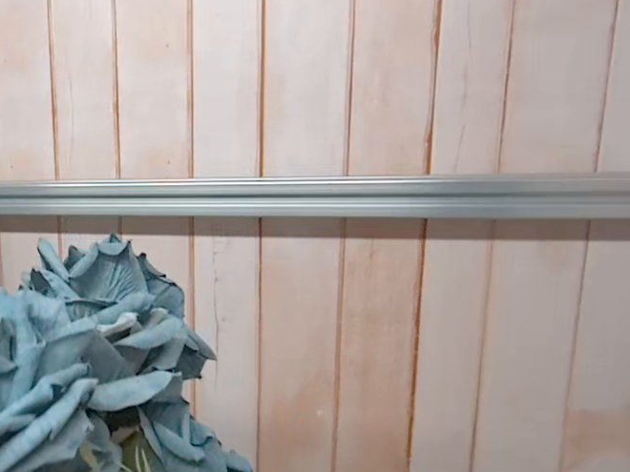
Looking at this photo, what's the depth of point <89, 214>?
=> I'd estimate 63.5 cm.
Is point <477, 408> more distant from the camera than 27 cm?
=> Yes
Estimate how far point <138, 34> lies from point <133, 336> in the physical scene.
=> That's roughly 45.6 cm.
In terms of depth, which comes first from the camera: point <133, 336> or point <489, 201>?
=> Point <133, 336> is nearer.
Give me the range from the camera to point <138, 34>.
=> I'd say 61.0 cm.
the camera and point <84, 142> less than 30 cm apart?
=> No
